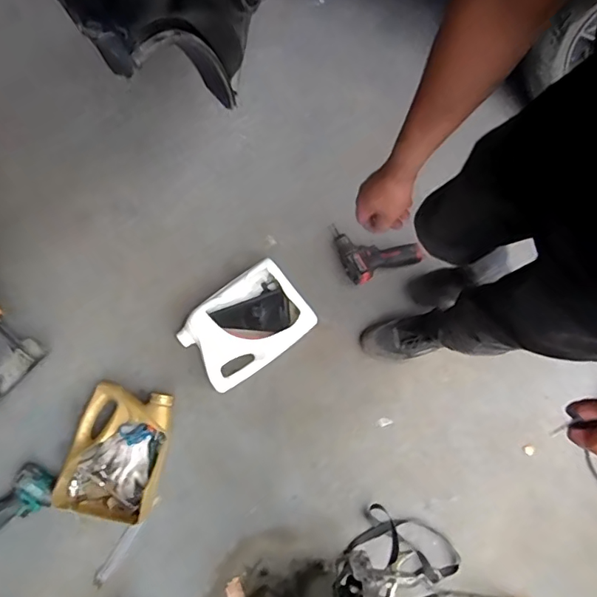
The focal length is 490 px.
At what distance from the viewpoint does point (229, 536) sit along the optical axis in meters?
1.172

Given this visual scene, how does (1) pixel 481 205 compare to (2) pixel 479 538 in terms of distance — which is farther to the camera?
(2) pixel 479 538

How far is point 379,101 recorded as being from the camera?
1.427 metres

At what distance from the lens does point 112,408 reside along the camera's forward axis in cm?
116.1

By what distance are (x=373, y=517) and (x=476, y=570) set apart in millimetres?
263

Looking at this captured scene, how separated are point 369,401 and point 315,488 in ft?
0.829

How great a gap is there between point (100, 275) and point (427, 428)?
0.913 metres

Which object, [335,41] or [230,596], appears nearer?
[230,596]

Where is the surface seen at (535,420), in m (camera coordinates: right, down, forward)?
(0.592, 0.304, 1.233)

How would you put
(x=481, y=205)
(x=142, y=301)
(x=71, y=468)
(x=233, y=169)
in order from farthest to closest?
(x=233, y=169) > (x=142, y=301) > (x=71, y=468) > (x=481, y=205)

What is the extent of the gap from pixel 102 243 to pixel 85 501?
2.064ft

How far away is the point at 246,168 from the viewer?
138.1 cm

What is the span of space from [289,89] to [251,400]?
0.898 meters

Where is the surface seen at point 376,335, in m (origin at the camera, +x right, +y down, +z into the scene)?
(0.195, 0.093, 1.232)

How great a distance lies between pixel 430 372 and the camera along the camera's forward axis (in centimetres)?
126.1

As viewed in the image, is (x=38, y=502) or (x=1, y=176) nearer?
(x=38, y=502)

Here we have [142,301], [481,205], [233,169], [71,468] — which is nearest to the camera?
[481,205]

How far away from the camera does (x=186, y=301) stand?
4.111 feet

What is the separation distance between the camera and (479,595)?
3.741 feet

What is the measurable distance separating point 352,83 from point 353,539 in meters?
1.241

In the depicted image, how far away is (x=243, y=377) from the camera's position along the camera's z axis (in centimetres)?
119.2

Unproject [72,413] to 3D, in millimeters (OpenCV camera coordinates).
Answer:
(-558, 284, 1216)

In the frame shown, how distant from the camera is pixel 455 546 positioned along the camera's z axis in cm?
118.5
